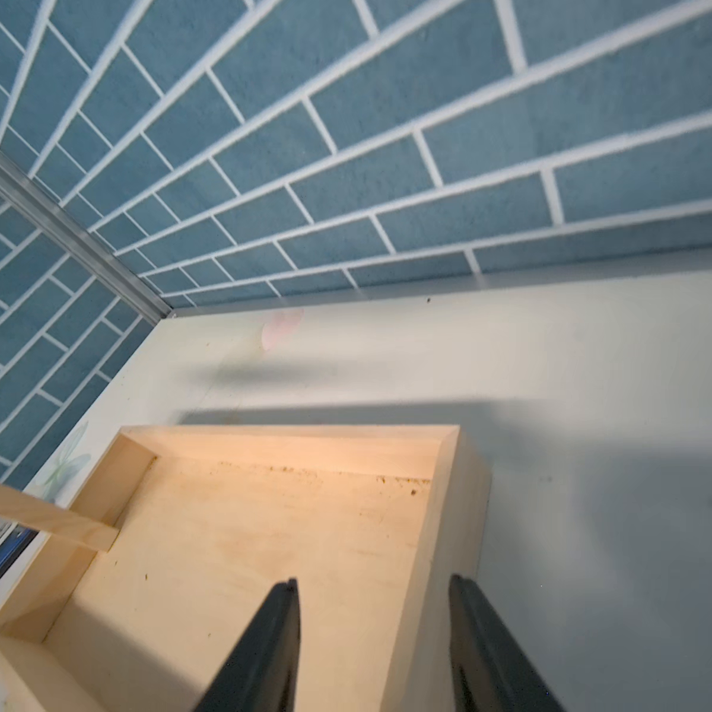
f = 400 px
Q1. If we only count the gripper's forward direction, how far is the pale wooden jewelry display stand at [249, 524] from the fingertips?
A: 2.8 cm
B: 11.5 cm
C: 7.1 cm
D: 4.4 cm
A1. B

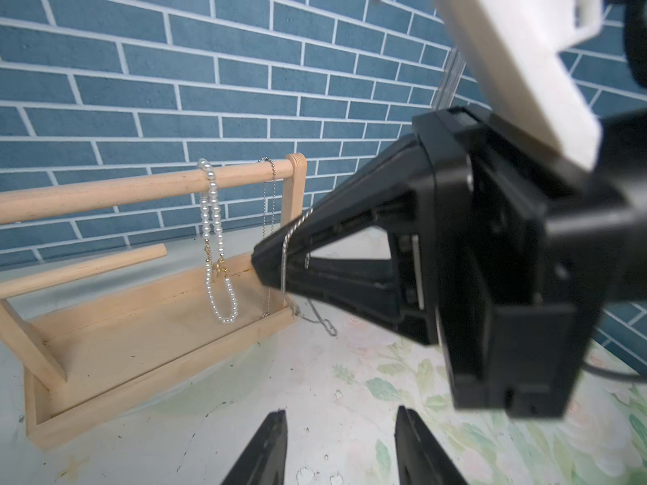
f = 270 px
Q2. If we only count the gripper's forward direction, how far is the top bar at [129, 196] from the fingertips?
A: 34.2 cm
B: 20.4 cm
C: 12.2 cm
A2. C

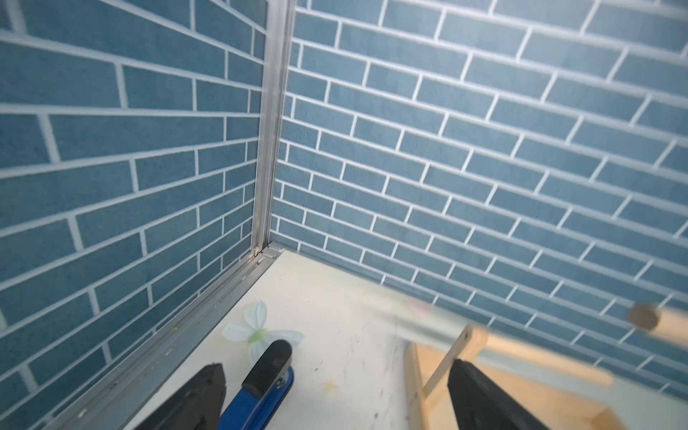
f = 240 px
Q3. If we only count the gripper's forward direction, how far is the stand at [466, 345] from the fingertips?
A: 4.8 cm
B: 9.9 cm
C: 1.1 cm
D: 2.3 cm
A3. B

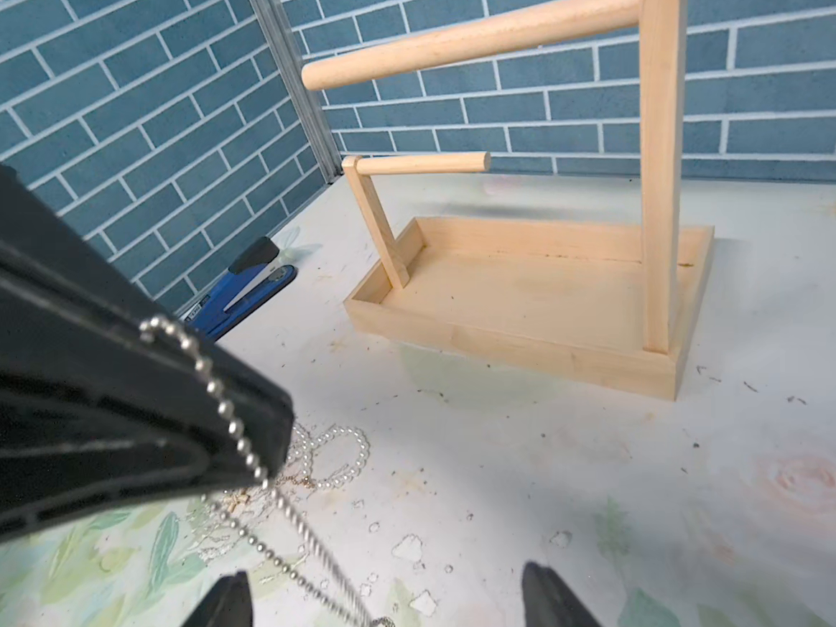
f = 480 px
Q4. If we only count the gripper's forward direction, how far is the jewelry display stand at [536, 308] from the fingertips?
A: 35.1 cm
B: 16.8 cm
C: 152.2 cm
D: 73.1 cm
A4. A

